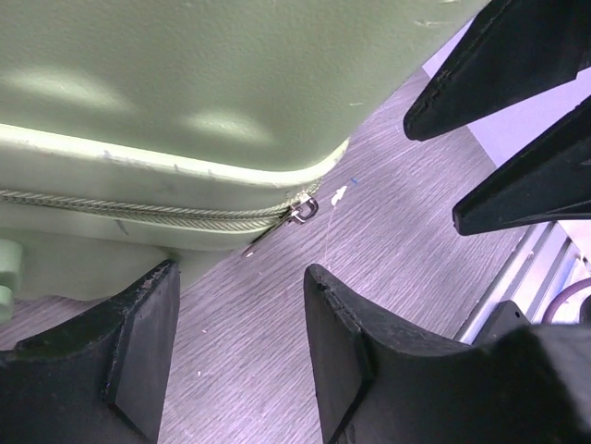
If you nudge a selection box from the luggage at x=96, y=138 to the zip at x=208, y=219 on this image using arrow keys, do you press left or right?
right
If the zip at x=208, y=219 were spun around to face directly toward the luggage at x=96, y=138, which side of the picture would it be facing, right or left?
left
